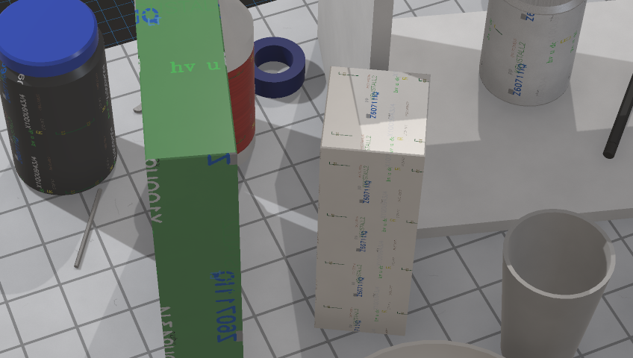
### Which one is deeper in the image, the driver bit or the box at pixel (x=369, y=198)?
The driver bit is deeper.

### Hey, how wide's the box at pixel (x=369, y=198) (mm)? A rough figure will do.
The box at pixel (x=369, y=198): about 64 mm.

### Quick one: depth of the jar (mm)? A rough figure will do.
Close to 1095 mm.

